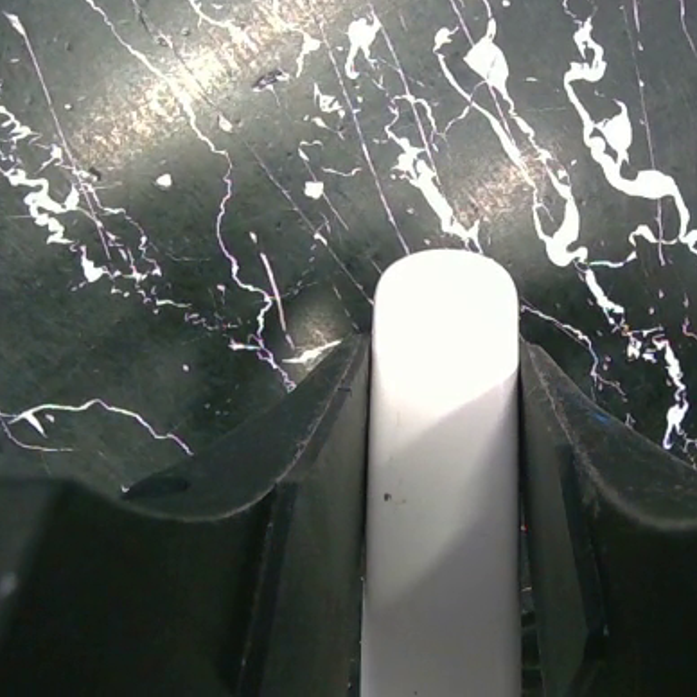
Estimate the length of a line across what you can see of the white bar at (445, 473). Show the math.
Physical size ≈ 2.6 cm
Edge pixels: (369, 473), (516, 473)
Apparent size = 516 - 369 = 147 px
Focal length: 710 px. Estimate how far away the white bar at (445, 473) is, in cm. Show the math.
Depth = focal length × physical size / apparent size = 710 × 2.6 / 147 = 12.6 cm
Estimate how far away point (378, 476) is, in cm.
12.4
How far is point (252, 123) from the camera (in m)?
0.236
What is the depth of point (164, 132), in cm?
22.7
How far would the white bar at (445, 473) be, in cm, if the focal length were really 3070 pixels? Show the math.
Depth = focal length × physical size / apparent size = 3070 × 2.6 / 147 = 54.3 cm
